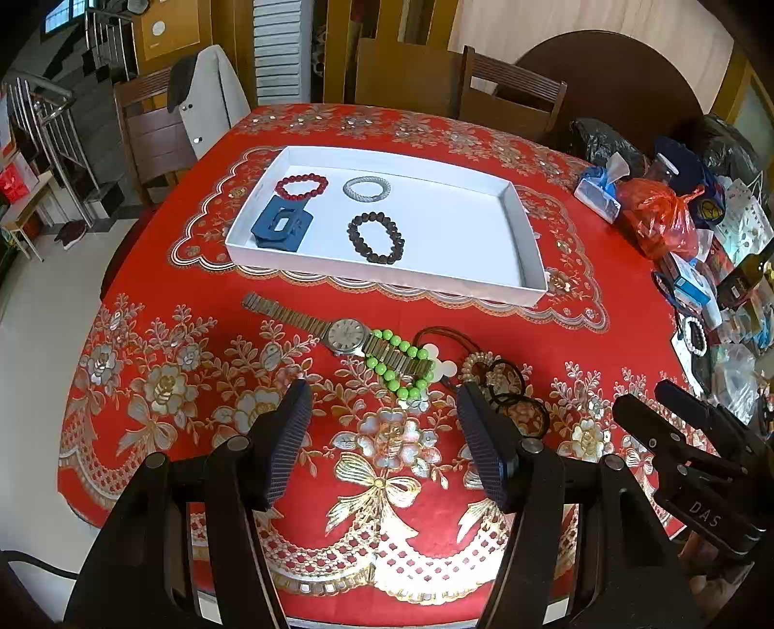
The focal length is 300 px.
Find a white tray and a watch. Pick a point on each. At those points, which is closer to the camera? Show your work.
White tray: pixel (463, 223), depth ~ 36.0 cm
Watch: pixel (348, 337), depth ~ 25.1 cm
Compare the depths: 25.1 < 36.0
Closer: watch
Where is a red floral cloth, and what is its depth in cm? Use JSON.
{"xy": [385, 529], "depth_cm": 18.4}
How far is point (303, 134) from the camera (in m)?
0.453
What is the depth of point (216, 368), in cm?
23.2
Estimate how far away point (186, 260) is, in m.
0.287
